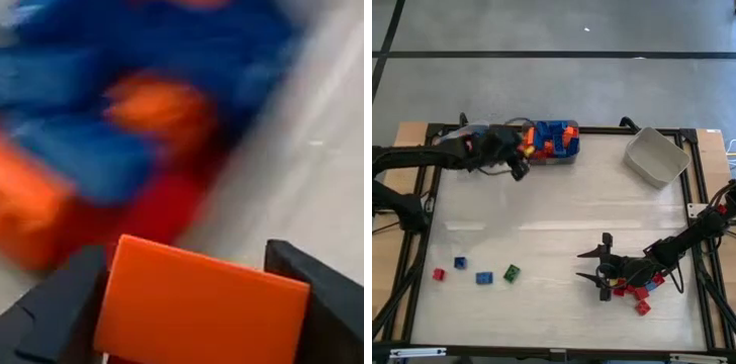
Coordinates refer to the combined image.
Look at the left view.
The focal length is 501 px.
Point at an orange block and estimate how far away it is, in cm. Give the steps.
Location: (201, 316)
Opposite edges: (101, 304), (296, 356)
Size in pixels = √((296 − 101)² + (356 − 304)²) = 202 px
Actual size ≈ 3.2 cm
Depth = focal length × actual size / size in pixels = 501 × 3.2 / 202 = 7.9 cm
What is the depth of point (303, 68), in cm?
30.8
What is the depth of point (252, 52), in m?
0.218
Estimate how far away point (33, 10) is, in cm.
23.5
